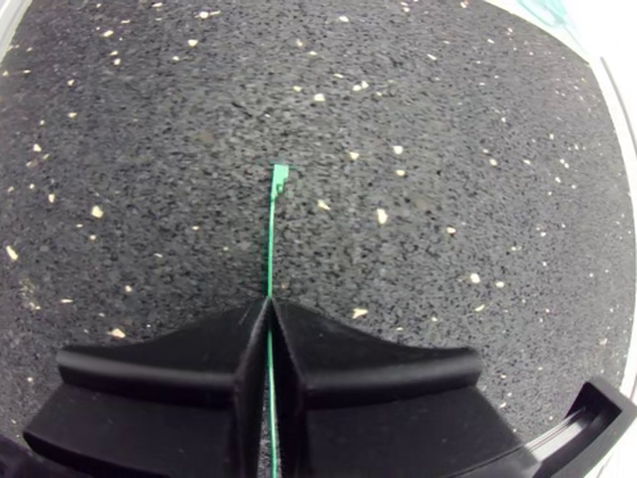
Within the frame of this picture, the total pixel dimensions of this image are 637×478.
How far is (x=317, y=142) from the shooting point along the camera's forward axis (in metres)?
0.125

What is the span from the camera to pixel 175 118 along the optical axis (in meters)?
0.113

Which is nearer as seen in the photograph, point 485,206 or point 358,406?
point 358,406

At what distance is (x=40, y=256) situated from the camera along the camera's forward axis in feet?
0.313

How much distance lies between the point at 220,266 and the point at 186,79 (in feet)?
0.288

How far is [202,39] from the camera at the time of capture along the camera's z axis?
118mm

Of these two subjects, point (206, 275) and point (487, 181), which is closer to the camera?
point (206, 275)

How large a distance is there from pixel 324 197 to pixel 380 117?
4.9cm

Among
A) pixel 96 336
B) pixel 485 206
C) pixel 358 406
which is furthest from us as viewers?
pixel 485 206

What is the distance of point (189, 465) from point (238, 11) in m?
0.180

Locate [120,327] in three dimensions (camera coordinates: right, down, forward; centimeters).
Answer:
(-8.1, 3.9, 10.3)

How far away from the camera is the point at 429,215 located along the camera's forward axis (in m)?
0.133

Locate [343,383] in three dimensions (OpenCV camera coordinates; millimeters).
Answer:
(4, 20, 39)

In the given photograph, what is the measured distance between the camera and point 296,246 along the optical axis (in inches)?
4.71

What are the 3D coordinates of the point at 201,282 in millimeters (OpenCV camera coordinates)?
(-46, 17, 111)

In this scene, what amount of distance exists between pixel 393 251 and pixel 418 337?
1.64 inches

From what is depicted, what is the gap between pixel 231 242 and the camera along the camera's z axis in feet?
0.377

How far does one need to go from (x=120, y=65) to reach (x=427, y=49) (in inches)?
6.73

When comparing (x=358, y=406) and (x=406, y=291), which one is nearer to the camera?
(x=358, y=406)

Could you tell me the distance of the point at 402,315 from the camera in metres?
0.127

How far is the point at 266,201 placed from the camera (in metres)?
0.119

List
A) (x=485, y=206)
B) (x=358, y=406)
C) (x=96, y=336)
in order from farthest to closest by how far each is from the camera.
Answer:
(x=485, y=206)
(x=96, y=336)
(x=358, y=406)

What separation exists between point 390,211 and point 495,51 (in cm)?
16.1
